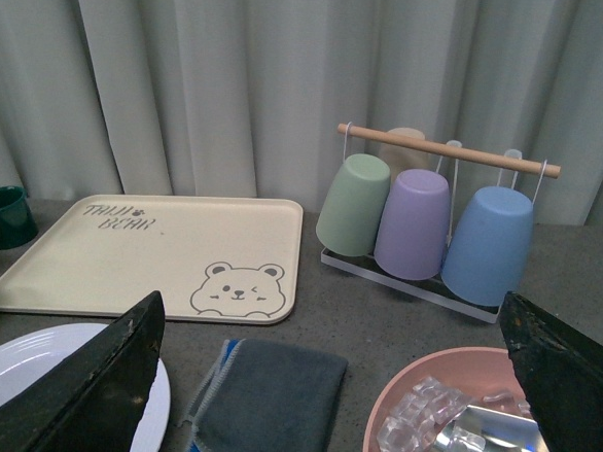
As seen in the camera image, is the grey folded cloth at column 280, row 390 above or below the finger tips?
In the camera image, the grey folded cloth at column 280, row 390 is below the finger tips.
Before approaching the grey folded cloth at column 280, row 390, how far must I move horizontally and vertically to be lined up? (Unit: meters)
The move is 0.018 m to the left and 0.259 m down.
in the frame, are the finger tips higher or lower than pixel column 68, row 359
The finger tips are higher in the frame.
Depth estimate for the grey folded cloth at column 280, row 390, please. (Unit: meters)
Maybe 0.372 m.
